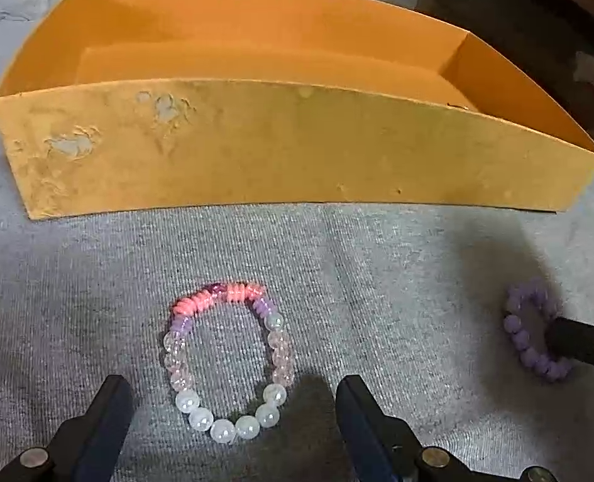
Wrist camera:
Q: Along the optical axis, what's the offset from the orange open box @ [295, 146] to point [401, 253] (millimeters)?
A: 27
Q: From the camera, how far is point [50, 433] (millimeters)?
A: 95
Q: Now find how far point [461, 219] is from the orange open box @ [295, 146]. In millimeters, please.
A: 114
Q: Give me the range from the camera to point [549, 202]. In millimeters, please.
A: 241
